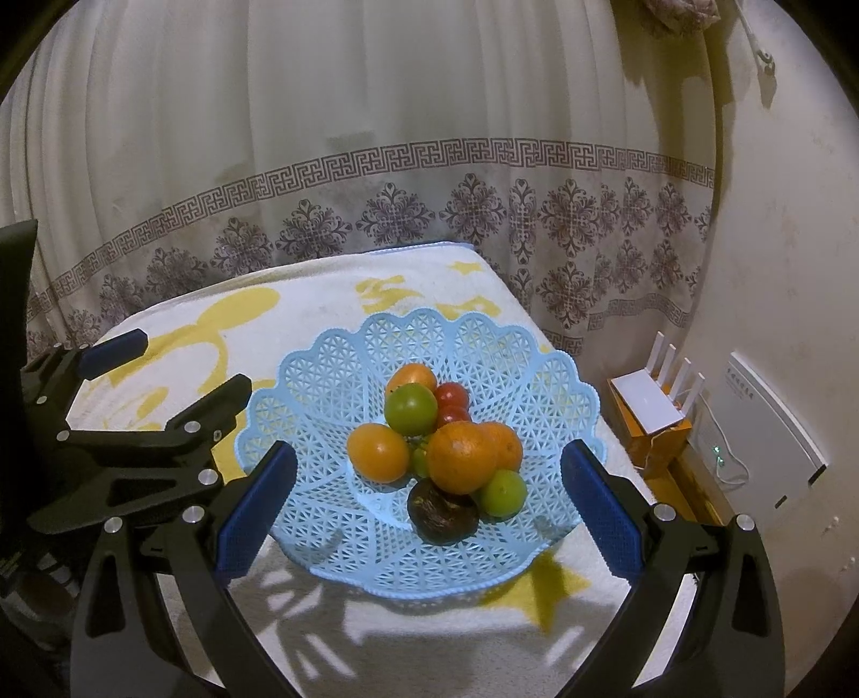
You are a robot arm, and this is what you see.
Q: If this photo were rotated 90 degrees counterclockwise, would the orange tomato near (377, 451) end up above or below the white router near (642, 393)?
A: Below.
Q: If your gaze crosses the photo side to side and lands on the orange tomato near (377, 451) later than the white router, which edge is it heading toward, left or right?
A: Left.
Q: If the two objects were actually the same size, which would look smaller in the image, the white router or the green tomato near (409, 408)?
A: The white router.
